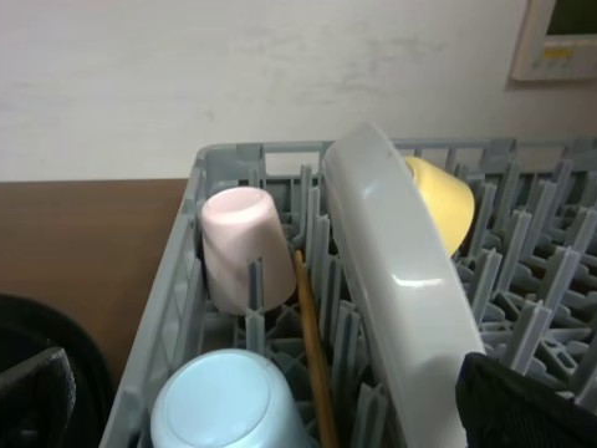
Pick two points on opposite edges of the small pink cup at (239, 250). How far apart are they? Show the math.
Real size ≈ 6.5 cm
Endpoints: (204, 257), (284, 242)
Size in pixels = √((284 − 204)² + (257 − 242)²) = 81 px
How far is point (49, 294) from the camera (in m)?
0.393
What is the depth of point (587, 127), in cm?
59.3
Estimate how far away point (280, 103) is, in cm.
57.6
